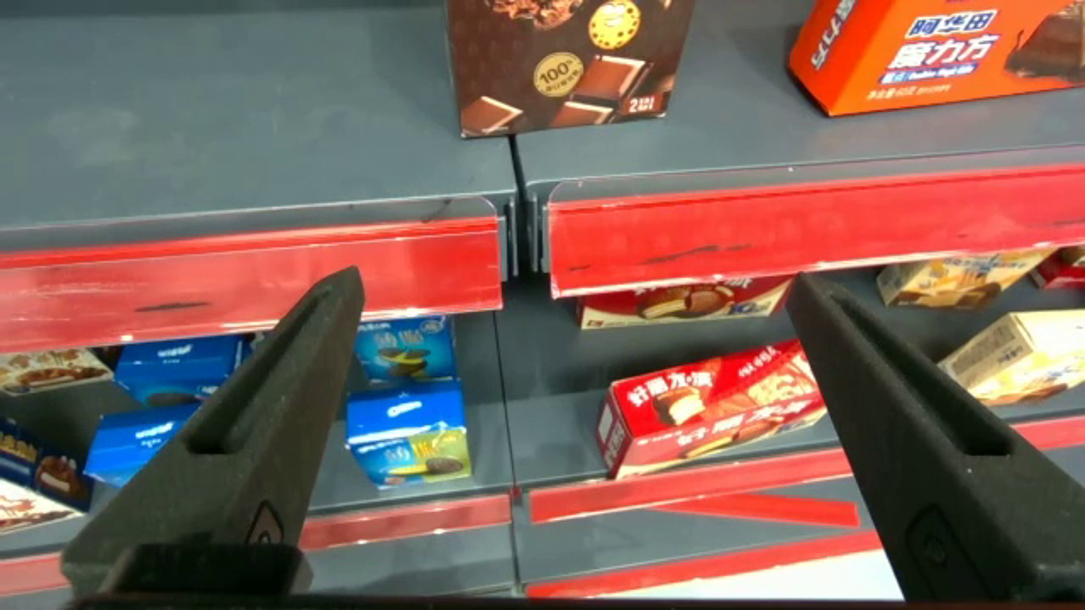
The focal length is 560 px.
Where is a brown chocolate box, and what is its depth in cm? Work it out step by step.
Pixel: (560, 60)
Edge pixels: (453, 68), (677, 68)
Apparent size = 677 − 453 = 224 px
Actual size ≈ 8.5 cm
Depth = focal length × actual size / apparent size = 560 × 8.5 / 224 = 21.2 cm
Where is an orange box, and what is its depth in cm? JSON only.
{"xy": [941, 51], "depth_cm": 21.5}
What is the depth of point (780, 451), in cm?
54.0
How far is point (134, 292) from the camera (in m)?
0.197
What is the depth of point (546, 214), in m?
0.202
